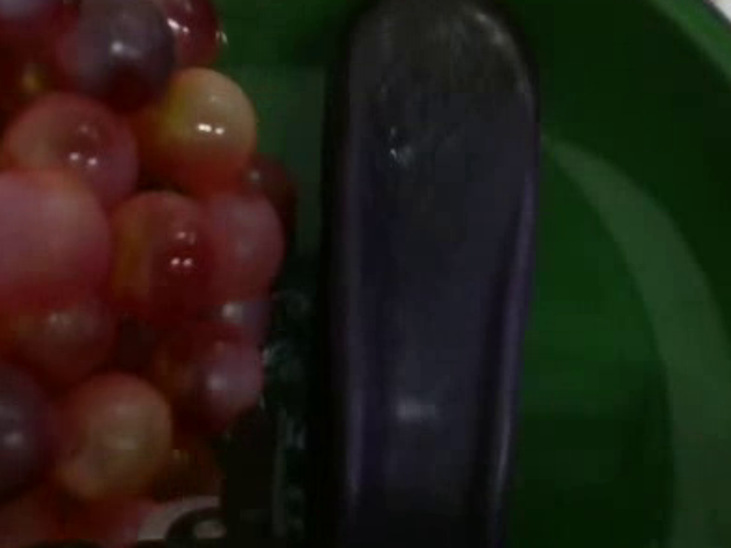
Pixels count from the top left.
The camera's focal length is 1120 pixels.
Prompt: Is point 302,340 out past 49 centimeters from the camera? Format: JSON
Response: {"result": false}

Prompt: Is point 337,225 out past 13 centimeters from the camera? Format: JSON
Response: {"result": true}

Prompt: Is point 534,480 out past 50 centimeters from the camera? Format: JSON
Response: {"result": false}

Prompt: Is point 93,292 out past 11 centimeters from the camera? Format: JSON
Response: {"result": true}

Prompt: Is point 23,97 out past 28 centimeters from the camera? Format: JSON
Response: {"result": false}

